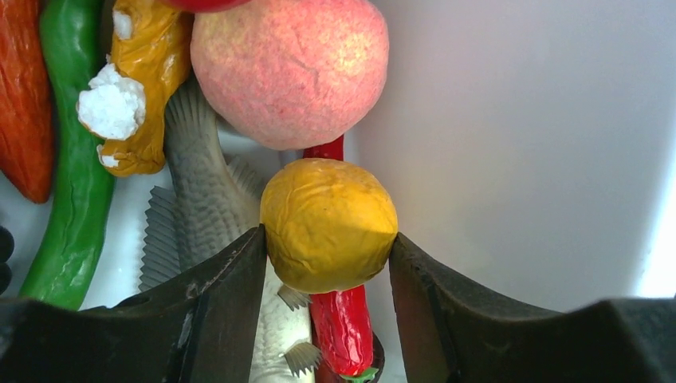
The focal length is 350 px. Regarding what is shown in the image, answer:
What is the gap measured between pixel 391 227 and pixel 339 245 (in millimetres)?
21

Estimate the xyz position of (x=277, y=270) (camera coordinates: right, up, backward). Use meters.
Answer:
(-0.021, -0.029, -0.132)

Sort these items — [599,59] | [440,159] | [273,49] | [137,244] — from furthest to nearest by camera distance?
[137,244], [440,159], [273,49], [599,59]

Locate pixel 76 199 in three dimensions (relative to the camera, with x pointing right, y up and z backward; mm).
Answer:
(-102, -2, -136)

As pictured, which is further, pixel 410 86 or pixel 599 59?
pixel 410 86

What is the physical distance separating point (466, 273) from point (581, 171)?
0.06 m

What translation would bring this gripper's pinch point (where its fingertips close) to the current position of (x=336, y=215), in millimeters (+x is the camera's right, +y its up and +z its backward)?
(3, 11, 25)

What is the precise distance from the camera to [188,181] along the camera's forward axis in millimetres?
151

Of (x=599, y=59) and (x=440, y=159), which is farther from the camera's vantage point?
(x=440, y=159)

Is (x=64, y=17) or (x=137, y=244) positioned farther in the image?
(x=137, y=244)

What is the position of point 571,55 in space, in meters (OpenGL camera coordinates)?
(0.060, 0.035, -0.085)

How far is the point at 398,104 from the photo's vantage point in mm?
145

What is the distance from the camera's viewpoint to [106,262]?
16.1 cm

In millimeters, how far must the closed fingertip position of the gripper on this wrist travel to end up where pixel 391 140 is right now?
52

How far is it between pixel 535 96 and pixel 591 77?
0.01 meters

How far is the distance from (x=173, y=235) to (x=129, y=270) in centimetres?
2.9

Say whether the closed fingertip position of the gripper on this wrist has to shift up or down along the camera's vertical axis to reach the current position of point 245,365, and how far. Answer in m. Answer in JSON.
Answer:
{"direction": "down", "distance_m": 0.037}

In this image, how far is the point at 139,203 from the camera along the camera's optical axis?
15.9cm

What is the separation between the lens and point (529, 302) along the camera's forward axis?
4.55 inches

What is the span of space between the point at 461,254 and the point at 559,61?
0.08 meters

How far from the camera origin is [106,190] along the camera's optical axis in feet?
0.46

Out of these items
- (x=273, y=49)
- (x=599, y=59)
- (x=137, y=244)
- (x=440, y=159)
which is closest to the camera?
(x=599, y=59)

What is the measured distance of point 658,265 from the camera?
9.1cm

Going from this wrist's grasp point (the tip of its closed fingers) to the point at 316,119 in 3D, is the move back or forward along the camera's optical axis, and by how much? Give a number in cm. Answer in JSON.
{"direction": "back", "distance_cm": 2.7}

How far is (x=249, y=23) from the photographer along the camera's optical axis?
103 mm

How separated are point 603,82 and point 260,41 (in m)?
0.09

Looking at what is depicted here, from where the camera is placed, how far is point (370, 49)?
0.12 meters
